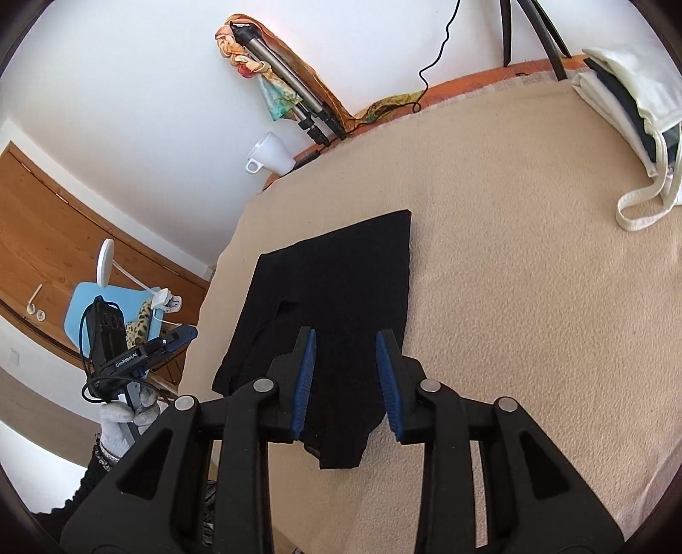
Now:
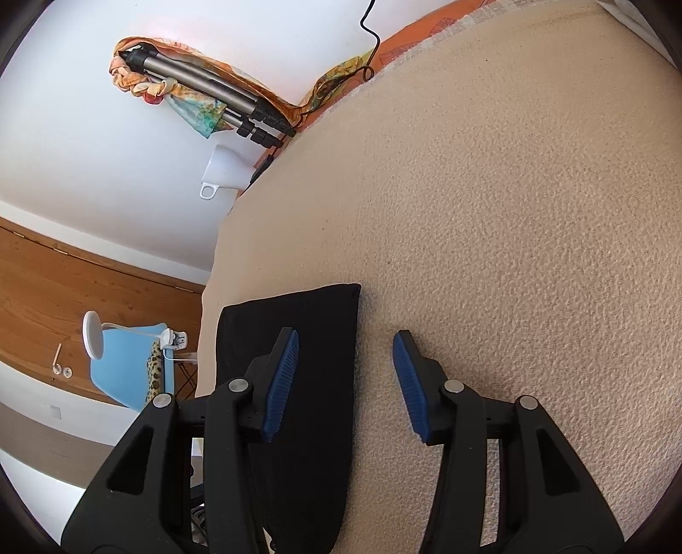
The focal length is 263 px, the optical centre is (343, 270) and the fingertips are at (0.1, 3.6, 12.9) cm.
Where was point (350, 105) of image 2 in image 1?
[398, 126]
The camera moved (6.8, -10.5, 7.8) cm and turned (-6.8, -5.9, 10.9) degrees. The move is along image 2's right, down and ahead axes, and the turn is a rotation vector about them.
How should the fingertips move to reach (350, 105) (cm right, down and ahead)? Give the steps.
In image 1: (398, 126)
Lens distortion: too large to triangulate
Estimated depth ≈ 22.0 cm
Right of the camera ≈ 0.7 cm
Down from the camera ≈ -16.2 cm
From the fingertips = (right, down, depth) - fingertips = (0.7, -16.2, 22.0) - (0.1, 3.6, 12.9) = (0.6, -19.8, 9.1) cm
Between the fingers? no
